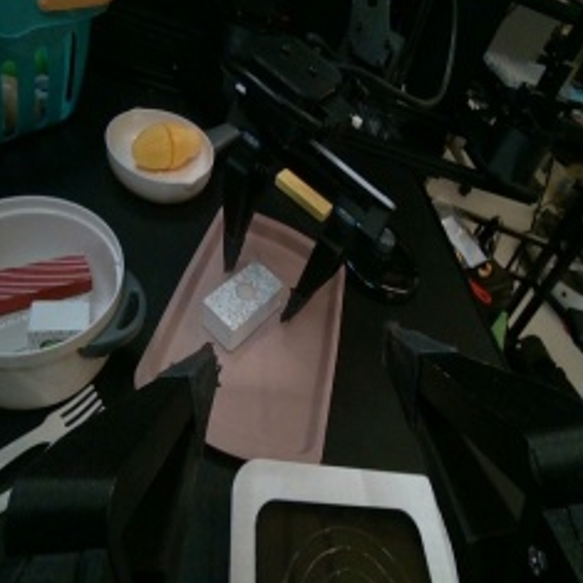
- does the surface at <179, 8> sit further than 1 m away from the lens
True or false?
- false
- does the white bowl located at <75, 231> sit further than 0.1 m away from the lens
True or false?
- true
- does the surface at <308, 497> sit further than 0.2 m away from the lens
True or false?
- true
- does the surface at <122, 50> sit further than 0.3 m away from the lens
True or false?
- true
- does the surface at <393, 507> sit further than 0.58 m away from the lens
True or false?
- false
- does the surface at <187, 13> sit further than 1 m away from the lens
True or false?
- false
